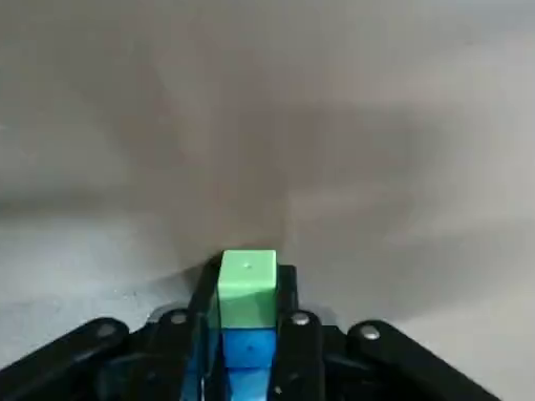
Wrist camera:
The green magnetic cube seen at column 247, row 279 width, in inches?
0.7 in.
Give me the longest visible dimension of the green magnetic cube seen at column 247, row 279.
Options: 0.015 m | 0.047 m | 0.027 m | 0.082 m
0.027 m
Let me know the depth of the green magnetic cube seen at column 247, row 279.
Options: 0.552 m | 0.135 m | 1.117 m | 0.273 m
0.135 m
